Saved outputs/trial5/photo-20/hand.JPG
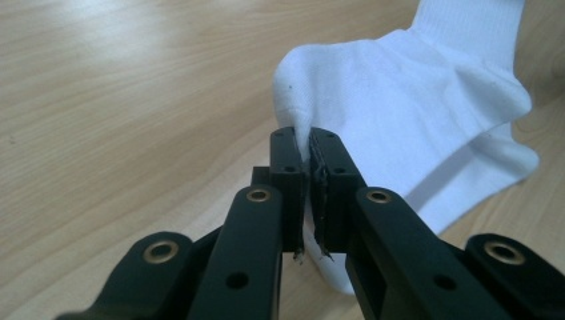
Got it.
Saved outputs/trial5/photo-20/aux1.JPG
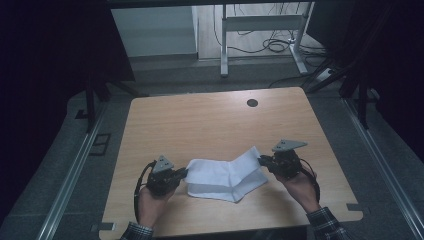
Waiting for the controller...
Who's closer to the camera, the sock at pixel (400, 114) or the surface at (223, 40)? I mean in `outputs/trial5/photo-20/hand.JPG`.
Closer: the sock at pixel (400, 114)
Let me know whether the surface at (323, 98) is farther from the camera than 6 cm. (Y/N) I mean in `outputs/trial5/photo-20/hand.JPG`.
Y
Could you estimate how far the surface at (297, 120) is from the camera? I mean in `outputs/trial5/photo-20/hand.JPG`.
It's roughly 11.4 cm from the lens.
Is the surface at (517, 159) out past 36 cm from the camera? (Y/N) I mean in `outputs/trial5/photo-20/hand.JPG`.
N
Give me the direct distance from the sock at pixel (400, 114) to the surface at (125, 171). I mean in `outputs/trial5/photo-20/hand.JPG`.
Estimated: 16.3 cm.
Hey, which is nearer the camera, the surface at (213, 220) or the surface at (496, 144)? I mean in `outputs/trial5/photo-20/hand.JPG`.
That would be the surface at (213, 220).
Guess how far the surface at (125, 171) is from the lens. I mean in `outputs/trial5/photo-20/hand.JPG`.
Close to 17.0 cm.
